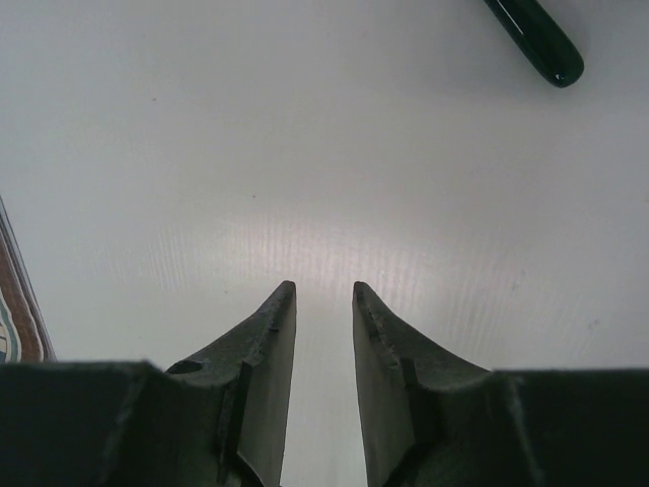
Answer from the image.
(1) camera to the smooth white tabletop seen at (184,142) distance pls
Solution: 9.7 in.
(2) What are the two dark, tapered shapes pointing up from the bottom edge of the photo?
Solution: They are the fingers of a gripper.
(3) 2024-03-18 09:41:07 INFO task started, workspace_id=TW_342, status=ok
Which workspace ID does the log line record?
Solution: The log line records the workspace ID TW_342.
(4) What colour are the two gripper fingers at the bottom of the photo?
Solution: Dark grey or black
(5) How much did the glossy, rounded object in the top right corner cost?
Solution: The photo can't tell us what that object cost.
